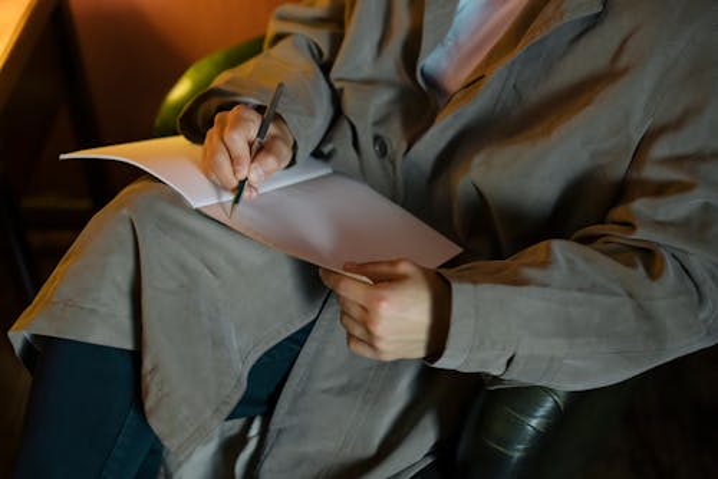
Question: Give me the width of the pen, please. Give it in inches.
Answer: 0.4

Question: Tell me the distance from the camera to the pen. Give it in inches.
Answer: 43.6

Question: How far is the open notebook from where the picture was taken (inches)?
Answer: 42.8

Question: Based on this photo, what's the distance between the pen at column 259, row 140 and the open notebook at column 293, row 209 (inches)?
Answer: 3.1

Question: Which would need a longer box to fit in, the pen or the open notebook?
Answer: open notebook

